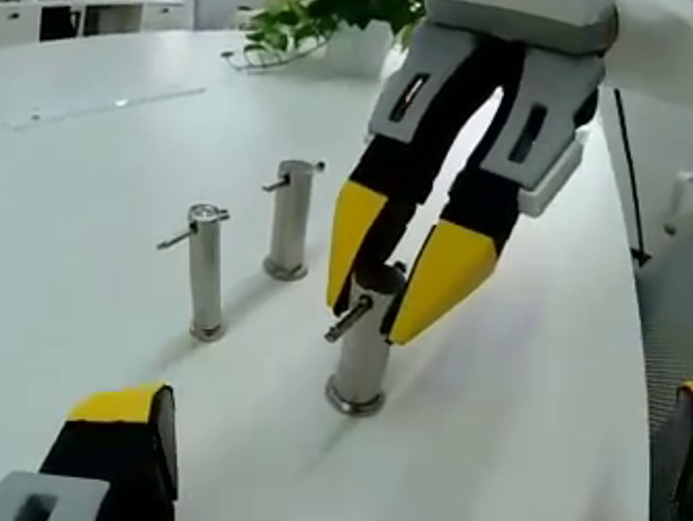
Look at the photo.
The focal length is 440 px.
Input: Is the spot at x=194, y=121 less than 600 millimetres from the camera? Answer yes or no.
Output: yes
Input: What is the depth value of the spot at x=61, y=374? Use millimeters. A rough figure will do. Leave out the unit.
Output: 161
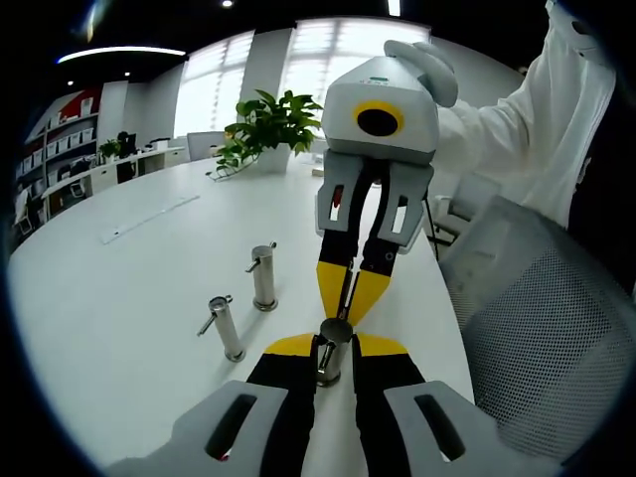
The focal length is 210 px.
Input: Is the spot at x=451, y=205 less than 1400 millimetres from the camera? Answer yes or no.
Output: no
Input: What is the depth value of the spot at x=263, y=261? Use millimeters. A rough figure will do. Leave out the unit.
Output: 175
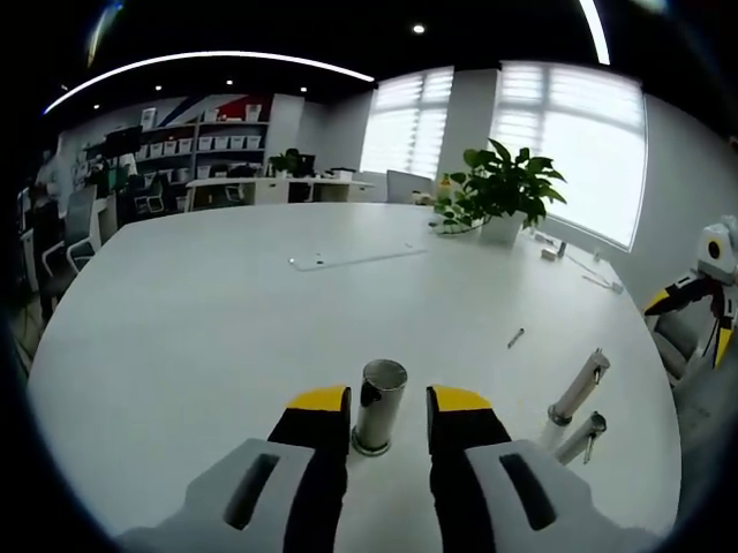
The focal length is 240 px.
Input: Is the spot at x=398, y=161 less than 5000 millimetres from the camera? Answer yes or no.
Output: yes
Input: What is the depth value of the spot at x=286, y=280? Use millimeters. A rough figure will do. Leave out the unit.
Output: 301
